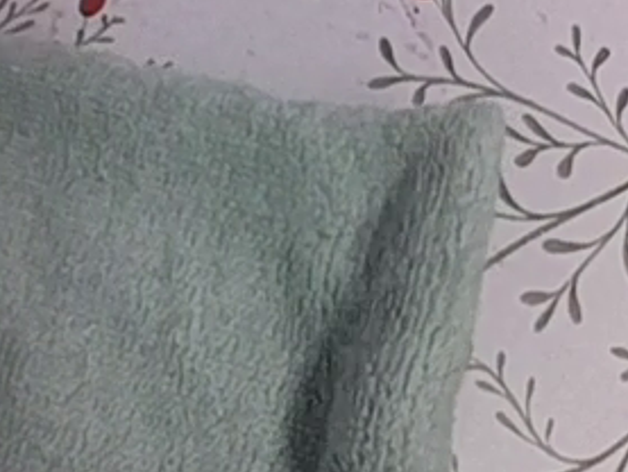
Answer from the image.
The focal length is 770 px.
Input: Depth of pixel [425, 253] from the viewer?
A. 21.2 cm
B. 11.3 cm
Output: B
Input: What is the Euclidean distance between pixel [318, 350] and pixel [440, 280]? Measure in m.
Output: 0.021 m
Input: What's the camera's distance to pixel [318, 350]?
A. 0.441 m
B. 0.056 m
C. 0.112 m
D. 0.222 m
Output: C
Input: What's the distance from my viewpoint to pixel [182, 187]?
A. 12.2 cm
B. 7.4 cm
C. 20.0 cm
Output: A
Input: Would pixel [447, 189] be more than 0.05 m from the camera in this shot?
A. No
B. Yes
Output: B
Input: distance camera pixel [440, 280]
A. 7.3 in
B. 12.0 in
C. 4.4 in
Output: C
